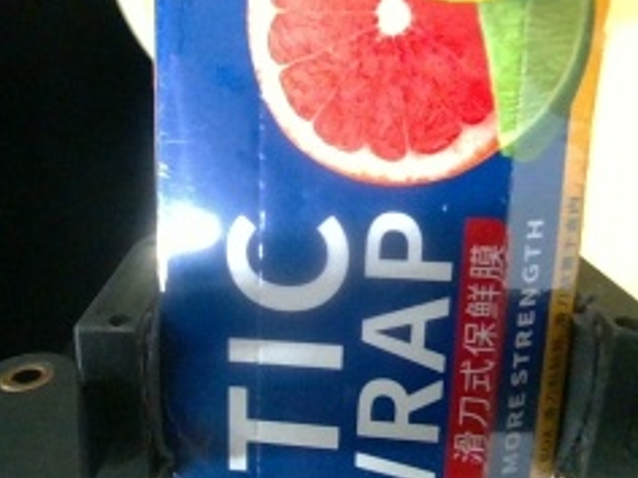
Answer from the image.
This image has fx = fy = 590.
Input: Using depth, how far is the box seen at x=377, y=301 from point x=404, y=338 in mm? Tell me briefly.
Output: As the crow flies, the box seen at x=377, y=301 to point x=404, y=338 is 6 mm.
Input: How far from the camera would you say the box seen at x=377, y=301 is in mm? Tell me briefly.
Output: Along the camera's viewing axis, the box seen at x=377, y=301 is 75 mm out.
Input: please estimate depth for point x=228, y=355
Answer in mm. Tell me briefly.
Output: The depth of point x=228, y=355 is 78 mm.
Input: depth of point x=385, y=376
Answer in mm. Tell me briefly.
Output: From the viewpoint of this photo, point x=385, y=376 is 77 mm away.
